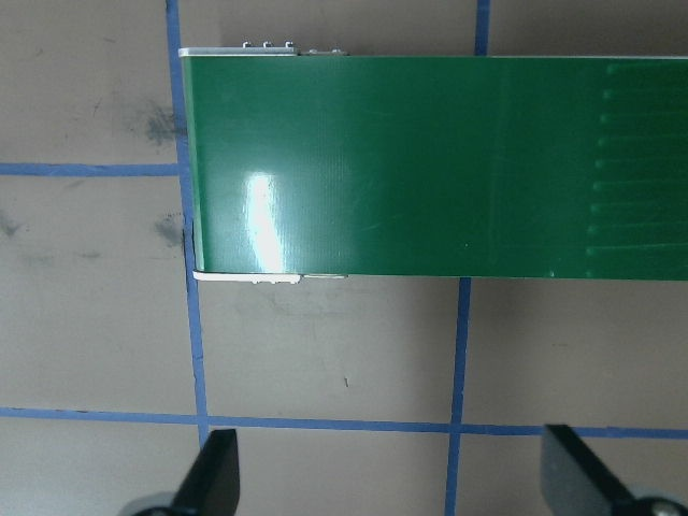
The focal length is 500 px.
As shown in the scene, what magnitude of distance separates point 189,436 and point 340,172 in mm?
309

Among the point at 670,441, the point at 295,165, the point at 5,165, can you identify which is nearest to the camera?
the point at 295,165

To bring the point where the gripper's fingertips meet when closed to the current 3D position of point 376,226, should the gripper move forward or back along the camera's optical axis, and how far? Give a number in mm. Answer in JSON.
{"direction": "forward", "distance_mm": 195}

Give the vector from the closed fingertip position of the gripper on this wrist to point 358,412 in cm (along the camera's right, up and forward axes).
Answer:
(-0.3, -8.8, 30.8)

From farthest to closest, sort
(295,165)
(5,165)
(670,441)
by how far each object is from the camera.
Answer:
(670,441), (5,165), (295,165)

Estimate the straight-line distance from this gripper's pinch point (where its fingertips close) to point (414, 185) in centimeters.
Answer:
22.0

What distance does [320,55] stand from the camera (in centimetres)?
33.1

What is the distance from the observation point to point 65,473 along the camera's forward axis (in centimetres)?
50.3

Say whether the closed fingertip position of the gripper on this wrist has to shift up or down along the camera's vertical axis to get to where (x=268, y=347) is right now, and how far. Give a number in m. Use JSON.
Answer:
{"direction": "down", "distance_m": 0.025}

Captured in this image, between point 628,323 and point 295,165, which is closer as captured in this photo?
point 295,165

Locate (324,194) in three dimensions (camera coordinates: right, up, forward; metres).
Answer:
(-0.017, 0.045, 0.353)

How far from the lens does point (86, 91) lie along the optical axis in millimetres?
411

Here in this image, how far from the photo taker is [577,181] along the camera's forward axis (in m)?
0.344

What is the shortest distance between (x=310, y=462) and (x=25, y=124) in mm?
398

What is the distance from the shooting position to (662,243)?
350 millimetres

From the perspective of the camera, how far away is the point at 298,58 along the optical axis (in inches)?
13.04

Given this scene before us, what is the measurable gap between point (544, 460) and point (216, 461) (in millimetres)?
93

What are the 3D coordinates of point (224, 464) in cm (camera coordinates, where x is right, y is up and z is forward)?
(-3.3, -5.5, 13.1)

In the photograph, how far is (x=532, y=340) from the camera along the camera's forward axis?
443 millimetres

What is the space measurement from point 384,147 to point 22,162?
1.044ft

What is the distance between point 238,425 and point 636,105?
424 mm

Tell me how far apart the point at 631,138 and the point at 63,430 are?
0.558m

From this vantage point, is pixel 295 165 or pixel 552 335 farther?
pixel 552 335

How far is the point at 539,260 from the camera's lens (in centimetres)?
35.5

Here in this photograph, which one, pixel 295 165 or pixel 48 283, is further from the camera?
pixel 48 283

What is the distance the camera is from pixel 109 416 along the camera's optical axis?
484 millimetres

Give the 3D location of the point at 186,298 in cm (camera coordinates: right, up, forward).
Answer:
(-14.7, -3.7, 45.0)
